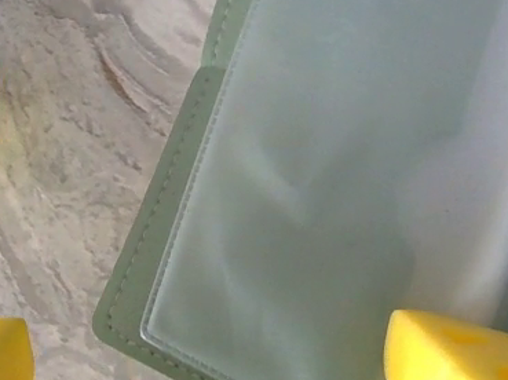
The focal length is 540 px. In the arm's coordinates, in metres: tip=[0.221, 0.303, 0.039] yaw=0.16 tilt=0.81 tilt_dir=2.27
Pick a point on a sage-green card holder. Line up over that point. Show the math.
Sage-green card holder: pixel (408, 132)
Spot straight below the gripper: (252, 327)
Gap right in the image ≈ 0.033 m
Gap up in the image ≈ 0.037 m
Image right, in the arm's axes = (cos(yaw), sin(yaw)) = (cos(0.16), sin(0.16)) = (0.987, 0.159)
Image up, in the arm's axes = (-sin(yaw), cos(yaw)) = (-0.159, 0.987)
Move = gap right · image right + gap up · image up = 0.033 · (0.987, 0.159) + 0.037 · (-0.159, 0.987) = (0.027, 0.042) m
New position = tip + move = (0.221, 0.303) + (0.027, 0.042) = (0.248, 0.345) m
Length of the move = √(0.027² + 0.042²) = 0.050 m
Lined up before moving (within 0.02 m)? 0.050 ≥ 0.02, so no
